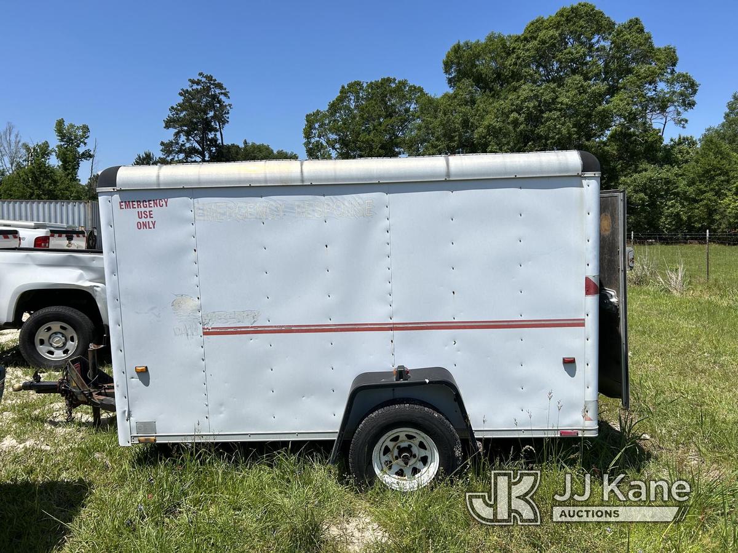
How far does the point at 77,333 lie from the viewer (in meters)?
6.38

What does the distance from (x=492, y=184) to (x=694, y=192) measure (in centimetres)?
4199

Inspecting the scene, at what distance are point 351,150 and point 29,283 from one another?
43797mm

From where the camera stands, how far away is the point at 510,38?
36.6 meters

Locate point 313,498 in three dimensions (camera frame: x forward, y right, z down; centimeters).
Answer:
(329, -38, 153)

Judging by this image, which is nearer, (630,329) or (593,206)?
(593,206)

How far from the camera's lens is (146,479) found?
11.6 ft

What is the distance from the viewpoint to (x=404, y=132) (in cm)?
4800

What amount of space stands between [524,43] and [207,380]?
37739 mm

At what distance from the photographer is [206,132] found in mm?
64000

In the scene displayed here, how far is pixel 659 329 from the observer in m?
8.02

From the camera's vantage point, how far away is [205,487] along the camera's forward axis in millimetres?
3451

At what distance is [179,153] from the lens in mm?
63250

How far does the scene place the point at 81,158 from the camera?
36.8 metres

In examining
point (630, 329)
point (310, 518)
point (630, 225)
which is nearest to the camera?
point (310, 518)

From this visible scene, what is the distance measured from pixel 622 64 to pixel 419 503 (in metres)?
37.4

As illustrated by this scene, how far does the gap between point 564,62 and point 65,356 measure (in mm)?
34929

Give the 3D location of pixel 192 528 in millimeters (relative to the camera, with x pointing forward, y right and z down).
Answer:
(3023, -1120, 1599)

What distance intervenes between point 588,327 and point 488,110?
34.2 m

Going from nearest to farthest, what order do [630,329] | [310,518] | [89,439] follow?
[310,518] < [89,439] < [630,329]

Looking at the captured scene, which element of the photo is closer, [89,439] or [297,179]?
[297,179]

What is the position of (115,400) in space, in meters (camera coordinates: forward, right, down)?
(3.50, -1.86, 0.91)

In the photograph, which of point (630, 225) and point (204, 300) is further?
point (630, 225)
